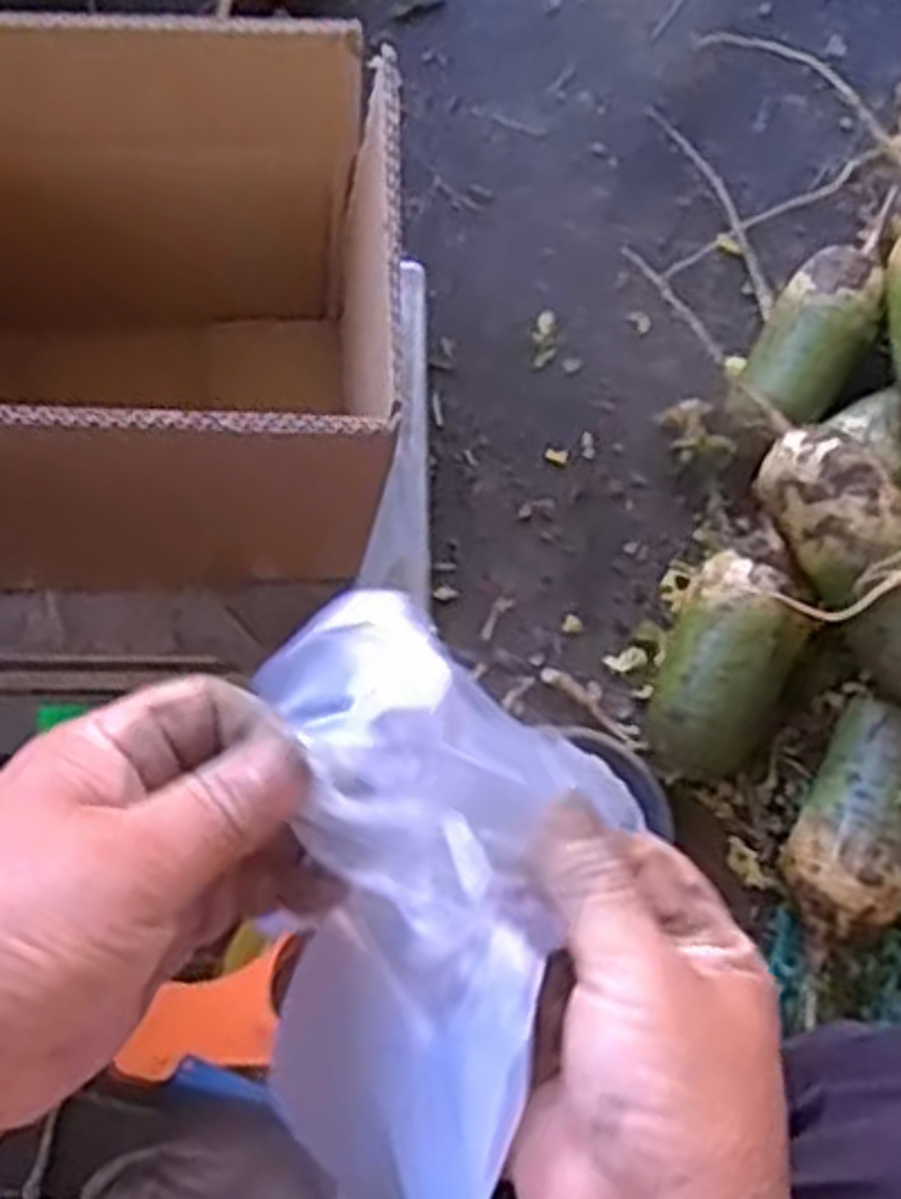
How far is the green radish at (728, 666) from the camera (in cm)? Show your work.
Endpoints: (767, 561), (666, 778)
Physical size ≈ 14.3 cm
Size in pixels = √((767 − 666)² + (778 − 561)²) = 239 px
Focal length ≈ 1360 px
Distance from the camera = focal length × physical size / size in pixels = 1360 × 14.3 / 239 = 81.4 cm
